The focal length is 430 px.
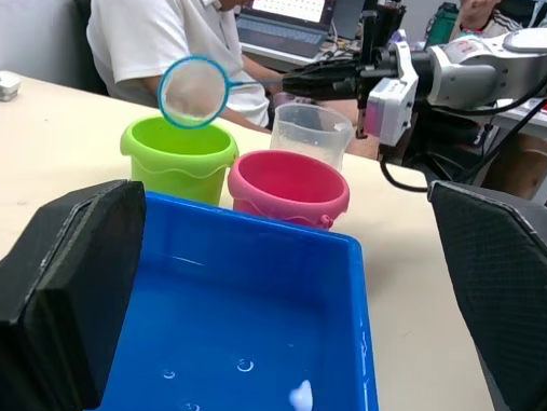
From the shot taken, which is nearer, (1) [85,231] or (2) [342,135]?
(1) [85,231]

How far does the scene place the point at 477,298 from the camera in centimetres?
8.0

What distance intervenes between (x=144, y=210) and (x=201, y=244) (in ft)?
0.796

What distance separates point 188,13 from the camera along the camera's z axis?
848 millimetres

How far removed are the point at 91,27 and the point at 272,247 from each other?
2.378 feet

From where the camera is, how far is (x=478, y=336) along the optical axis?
0.080 m

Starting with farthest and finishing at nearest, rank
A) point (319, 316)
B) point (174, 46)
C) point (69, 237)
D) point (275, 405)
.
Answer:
point (174, 46) → point (319, 316) → point (275, 405) → point (69, 237)

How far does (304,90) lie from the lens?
423 mm

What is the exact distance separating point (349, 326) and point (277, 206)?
0.119 metres

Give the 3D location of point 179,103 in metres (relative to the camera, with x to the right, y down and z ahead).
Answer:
(-0.094, -0.102, 0.417)

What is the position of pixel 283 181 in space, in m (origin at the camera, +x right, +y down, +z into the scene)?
(0.009, -0.023, 0.419)

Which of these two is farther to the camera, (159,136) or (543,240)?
(159,136)

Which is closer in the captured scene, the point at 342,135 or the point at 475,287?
the point at 475,287

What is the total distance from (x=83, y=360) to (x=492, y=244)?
71 millimetres

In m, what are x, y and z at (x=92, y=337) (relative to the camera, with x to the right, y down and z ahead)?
(-0.029, 0.021, 0.065)

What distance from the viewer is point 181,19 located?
82.8 cm

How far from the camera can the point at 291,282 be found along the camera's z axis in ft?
1.124

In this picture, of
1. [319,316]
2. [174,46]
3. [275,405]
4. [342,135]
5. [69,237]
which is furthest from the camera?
[174,46]

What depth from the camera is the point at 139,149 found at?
37.3 centimetres

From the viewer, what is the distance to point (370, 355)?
0.768 ft

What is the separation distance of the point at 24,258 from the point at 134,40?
2.670 ft

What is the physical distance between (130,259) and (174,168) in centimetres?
29.5

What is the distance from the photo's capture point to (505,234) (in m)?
0.072
